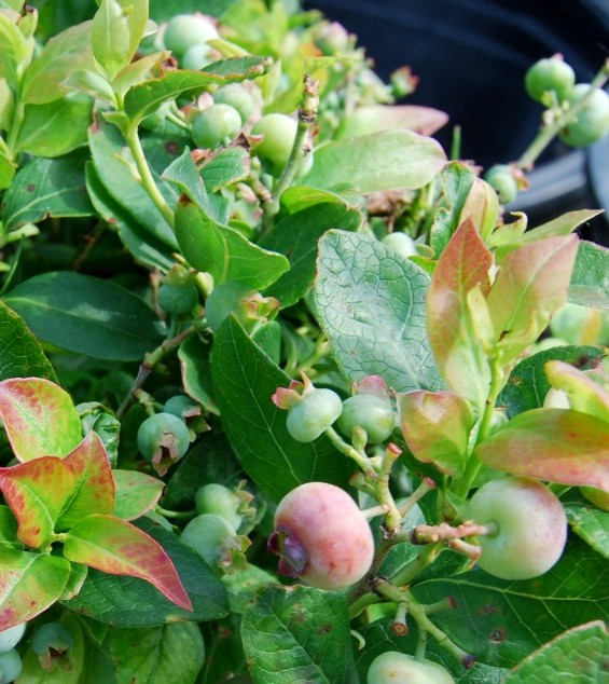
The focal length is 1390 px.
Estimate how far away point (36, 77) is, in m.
0.223
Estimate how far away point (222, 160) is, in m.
0.209
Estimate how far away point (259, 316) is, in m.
0.197
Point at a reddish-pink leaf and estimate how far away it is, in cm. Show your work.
Position in the image: (457, 314)
Endpoints: (461, 223), (464, 396)
Size in pixels = sqrt((464 - 461)**2 + (396 - 223)**2) = 173 px
Actual size ~ 2.1 cm
Depth = focal length * actual size / size in pixels = 1390 * 2.1 / 173 = 16.9 cm
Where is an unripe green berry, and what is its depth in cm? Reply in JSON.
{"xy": [314, 414], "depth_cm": 17.8}
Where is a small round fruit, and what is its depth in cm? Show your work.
Position in the image: (321, 536)
Endpoints: (290, 492), (354, 583)
Size in pixels = sqrt((354 - 290)**2 + (583 - 492)**2) = 111 px
Actual size ~ 1.3 cm
Depth = focal length * actual size / size in pixels = 1390 * 1.3 / 111 = 16.3 cm
